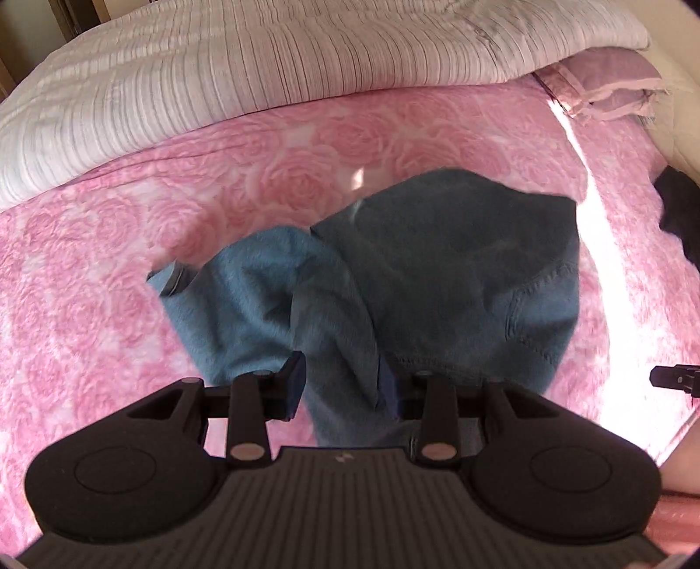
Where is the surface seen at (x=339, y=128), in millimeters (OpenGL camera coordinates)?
(-7, 231, -448)

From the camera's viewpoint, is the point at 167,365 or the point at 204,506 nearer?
the point at 204,506

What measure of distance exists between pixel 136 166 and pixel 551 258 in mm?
586

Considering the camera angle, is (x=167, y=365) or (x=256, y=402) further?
(x=167, y=365)

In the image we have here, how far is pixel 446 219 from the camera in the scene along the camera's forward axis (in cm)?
36.4

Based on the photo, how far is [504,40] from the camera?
1.463 feet

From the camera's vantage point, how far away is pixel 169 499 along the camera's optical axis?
0.138 feet

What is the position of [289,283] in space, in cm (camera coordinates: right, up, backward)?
(-5.5, 0.0, -32.6)

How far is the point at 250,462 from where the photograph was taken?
5.7 centimetres

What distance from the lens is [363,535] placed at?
0.131 ft

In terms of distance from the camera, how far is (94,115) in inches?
14.00

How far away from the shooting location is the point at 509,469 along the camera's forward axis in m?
0.050

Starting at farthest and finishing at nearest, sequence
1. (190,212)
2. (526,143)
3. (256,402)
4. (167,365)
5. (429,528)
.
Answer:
(526,143), (190,212), (167,365), (256,402), (429,528)

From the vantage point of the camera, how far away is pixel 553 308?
0.292 meters

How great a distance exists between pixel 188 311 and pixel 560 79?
2.808ft

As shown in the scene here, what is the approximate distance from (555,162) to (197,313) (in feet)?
1.975

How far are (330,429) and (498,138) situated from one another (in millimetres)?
505

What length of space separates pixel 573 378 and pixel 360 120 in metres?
0.480

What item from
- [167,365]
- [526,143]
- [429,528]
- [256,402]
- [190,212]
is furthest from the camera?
[526,143]

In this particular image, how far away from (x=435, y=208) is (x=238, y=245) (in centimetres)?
23.1

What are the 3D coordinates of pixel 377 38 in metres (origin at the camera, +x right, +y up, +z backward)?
(0.055, 0.395, -0.414)

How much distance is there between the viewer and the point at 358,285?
1.109 feet

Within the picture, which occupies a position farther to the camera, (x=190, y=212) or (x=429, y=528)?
(x=190, y=212)
